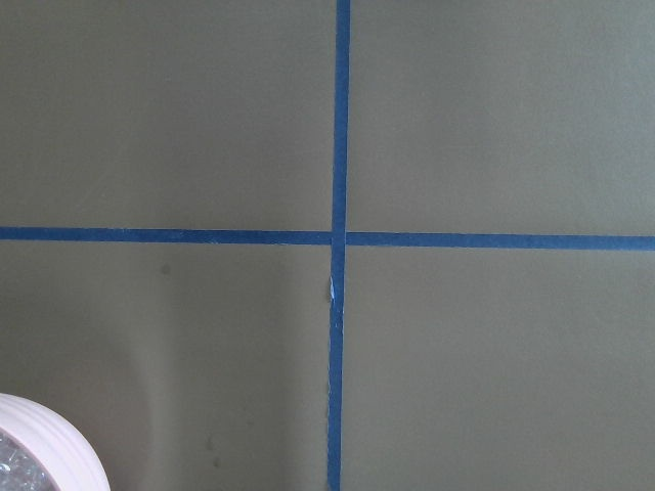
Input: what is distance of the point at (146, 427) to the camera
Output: 35.7 cm
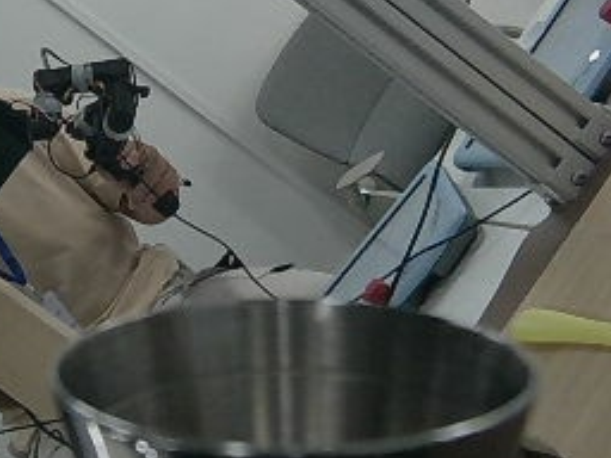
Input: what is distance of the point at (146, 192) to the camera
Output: 167.3 cm
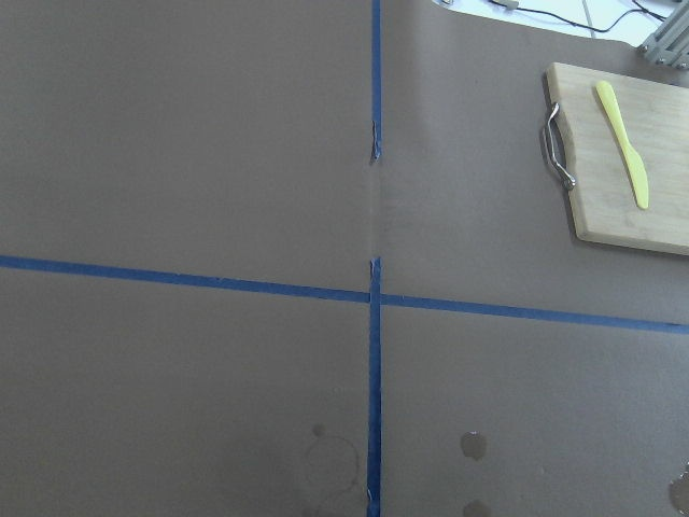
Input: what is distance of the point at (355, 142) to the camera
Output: 51.0 cm
